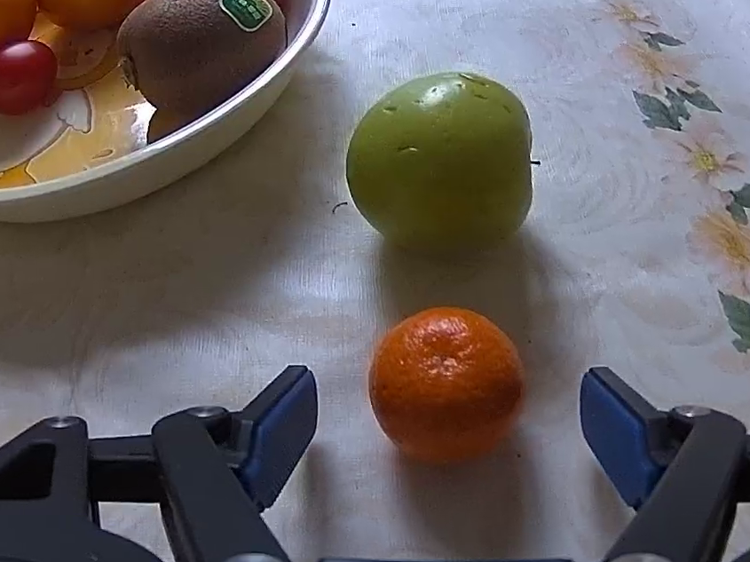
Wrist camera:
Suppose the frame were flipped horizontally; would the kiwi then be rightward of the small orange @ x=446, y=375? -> Yes.
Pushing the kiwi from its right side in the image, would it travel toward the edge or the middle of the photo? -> The edge.
